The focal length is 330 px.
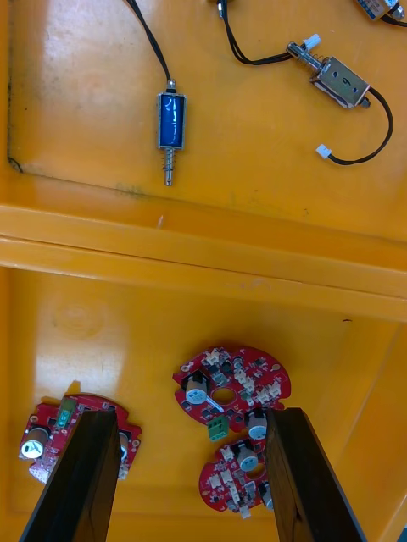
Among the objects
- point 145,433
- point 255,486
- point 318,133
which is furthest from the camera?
point 255,486

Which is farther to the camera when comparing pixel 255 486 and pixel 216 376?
pixel 255 486

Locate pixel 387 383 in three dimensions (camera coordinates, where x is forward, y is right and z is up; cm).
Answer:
(27.6, 16.1, -10.1)

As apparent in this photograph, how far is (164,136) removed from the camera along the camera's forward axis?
192 mm

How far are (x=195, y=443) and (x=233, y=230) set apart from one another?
21.0 centimetres

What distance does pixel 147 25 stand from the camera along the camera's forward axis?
7.21 inches

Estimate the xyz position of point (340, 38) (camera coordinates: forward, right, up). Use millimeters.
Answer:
(193, 85, 132)

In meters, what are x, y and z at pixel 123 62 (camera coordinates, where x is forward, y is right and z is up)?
(0.189, -0.041, 0.115)

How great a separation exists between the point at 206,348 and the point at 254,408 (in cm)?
6.7

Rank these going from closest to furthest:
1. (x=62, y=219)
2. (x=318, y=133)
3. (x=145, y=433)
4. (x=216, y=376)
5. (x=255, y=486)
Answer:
(x=62, y=219), (x=318, y=133), (x=216, y=376), (x=145, y=433), (x=255, y=486)

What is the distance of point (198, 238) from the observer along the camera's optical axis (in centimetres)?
16.2

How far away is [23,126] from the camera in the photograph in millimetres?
196

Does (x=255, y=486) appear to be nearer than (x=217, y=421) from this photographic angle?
No

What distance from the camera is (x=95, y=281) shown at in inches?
9.15

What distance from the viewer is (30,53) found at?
0.602ft

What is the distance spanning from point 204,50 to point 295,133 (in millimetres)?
74

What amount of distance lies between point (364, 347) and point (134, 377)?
0.623 ft

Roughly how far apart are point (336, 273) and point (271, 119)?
0.103 meters

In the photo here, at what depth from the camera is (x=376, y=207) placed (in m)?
0.233

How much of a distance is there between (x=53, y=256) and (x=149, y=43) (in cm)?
13.1

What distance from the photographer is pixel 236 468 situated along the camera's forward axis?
29.6 centimetres

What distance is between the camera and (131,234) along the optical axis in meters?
0.158

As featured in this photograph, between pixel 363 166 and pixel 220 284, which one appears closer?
pixel 220 284
